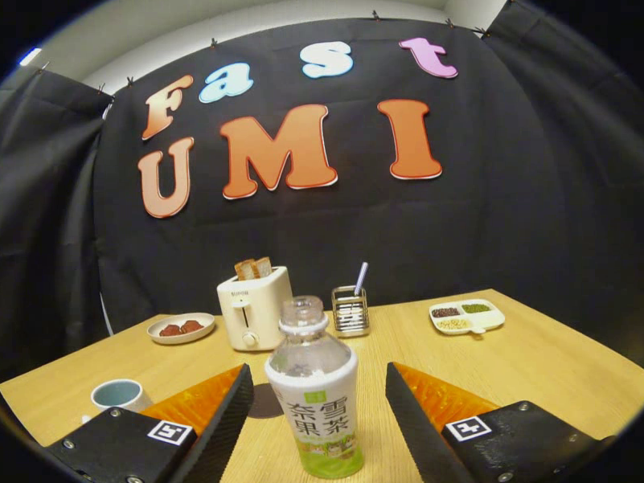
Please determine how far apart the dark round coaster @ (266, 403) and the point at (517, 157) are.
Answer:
About 93.4 centimetres
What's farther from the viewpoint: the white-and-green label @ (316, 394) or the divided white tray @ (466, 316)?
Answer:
The divided white tray
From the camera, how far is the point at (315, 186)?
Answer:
About 70.6 centimetres
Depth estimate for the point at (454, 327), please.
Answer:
About 41.0 centimetres
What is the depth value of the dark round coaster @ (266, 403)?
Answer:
About 28.0 centimetres
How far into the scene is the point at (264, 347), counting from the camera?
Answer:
About 44.9 centimetres
